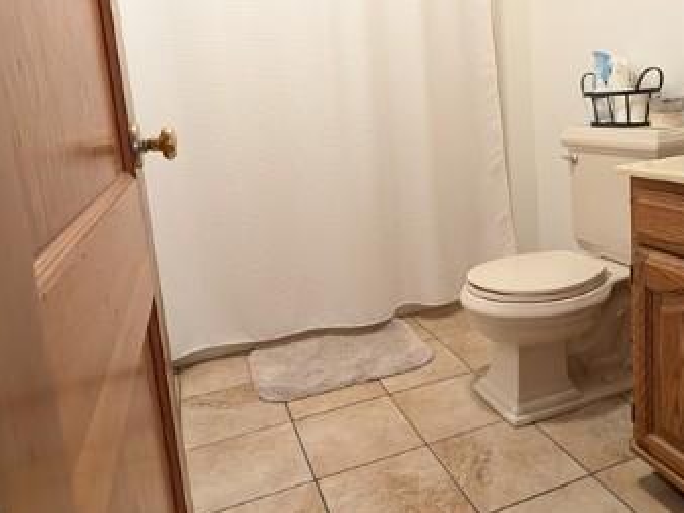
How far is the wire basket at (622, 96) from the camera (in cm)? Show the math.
Edges: (580, 89), (662, 89)
Real size ≈ 26.9 cm
Apparent size = 662 - 580 = 82 px
Focal length ≈ 600 px
Distance = focal length * real size / apparent size = 600 * 26.9 / 82 = 196.8 cm
